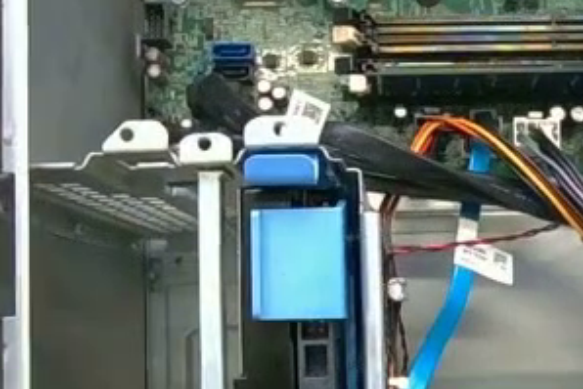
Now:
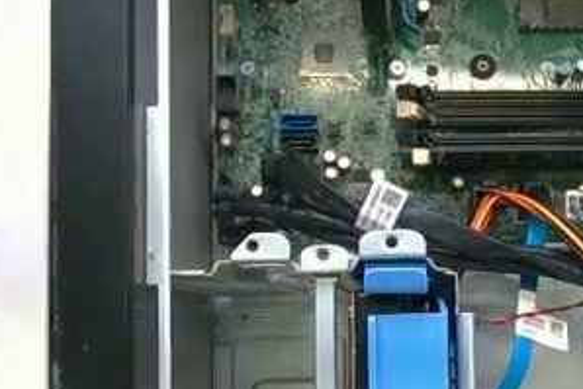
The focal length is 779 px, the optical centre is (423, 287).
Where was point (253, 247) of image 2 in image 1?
[127, 136]
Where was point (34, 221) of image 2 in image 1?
out of view
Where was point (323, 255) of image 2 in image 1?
[205, 144]
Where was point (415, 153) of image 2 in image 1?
[353, 80]
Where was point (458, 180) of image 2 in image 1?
[401, 110]
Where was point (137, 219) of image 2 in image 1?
out of view
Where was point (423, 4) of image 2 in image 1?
out of view
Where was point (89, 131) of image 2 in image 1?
out of view
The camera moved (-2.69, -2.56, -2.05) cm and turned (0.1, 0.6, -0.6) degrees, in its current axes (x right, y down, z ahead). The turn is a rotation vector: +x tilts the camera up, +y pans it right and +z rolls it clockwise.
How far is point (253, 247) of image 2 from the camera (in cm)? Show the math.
Same point in image 1: (127, 136)
Lens distortion: small
Without the rotation = (127, 136) rotated by (-0.1, -0.6, 0.6) degrees = (119, 134)
Parallax in x = 119 - 253 = -134 px
Pixels from centre = 119 - 423 = -304 px
Depth = (focal length * move right - pixels from centre * move ahead) / parallax = (779 * (-2.69) - (-304) * (-2.05)) / (-134) = (-2095.51 - 623.2) / (-134) = -2718.71 / (-134) = 20.3 cm
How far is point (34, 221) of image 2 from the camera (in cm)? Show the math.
Same point in image 1: out of view, so can't triangulate
Depth ~ 35.5 cm
